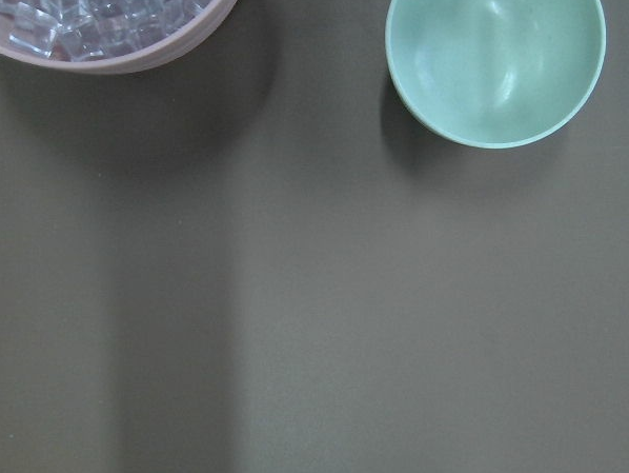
Let me check the distance from the point at x=161, y=402 to the green bowl at x=494, y=58.
Answer: My estimate is 0.350 metres.
Let me check the distance from the point at x=188, y=0 to the point at x=370, y=213.
Answer: My estimate is 0.184 metres.
Let me check the distance from the point at x=346, y=321 to the point at x=318, y=205.
Answer: My estimate is 0.088 metres.
Let me check the distance from the point at x=223, y=14 to the point at x=587, y=117.
Answer: My estimate is 0.268 metres.
